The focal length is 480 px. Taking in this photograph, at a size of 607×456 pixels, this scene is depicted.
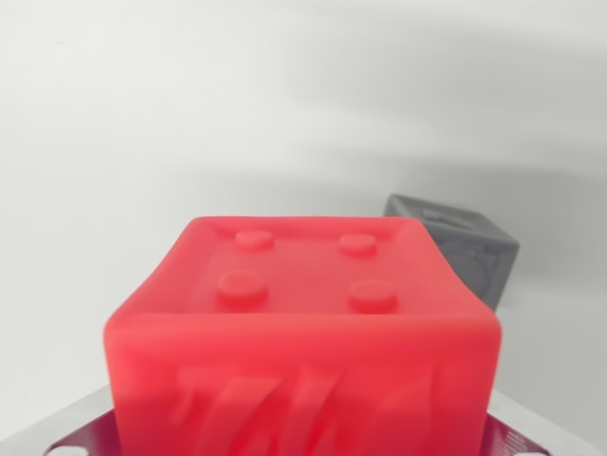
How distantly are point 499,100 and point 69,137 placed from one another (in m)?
0.23

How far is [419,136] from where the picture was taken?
0.27 m

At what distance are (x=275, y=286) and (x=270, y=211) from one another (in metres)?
0.20

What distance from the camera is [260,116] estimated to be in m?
0.26

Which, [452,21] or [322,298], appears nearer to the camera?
[322,298]

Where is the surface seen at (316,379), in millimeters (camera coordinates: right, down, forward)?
(1, 22, 70)

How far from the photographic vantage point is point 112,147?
0.878 feet

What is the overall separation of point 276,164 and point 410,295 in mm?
202

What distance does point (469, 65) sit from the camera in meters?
0.26

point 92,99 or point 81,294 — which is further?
point 81,294

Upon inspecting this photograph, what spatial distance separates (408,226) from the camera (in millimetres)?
105

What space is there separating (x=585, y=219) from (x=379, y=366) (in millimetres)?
260

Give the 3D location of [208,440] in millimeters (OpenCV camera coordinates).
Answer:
(-16, 32, 74)

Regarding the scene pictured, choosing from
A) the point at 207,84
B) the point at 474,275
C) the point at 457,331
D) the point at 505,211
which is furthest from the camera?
the point at 505,211

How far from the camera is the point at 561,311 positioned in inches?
11.71

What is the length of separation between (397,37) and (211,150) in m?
0.12

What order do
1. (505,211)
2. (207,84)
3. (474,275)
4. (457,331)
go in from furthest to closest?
(505,211) > (207,84) > (474,275) > (457,331)

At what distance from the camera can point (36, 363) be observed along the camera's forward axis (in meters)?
0.31

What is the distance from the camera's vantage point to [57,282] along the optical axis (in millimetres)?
290

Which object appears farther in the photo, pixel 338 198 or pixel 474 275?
pixel 338 198

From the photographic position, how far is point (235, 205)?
27.7 cm

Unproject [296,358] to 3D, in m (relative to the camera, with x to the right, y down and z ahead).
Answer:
(-0.002, 0.018, 0.069)

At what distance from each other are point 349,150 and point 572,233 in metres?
0.14
